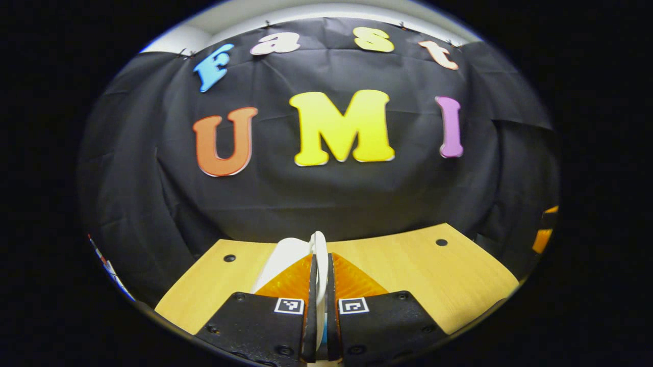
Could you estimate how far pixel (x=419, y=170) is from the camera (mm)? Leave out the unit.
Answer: 552
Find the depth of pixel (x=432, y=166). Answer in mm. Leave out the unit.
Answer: 550
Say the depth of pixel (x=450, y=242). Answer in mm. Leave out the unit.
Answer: 471
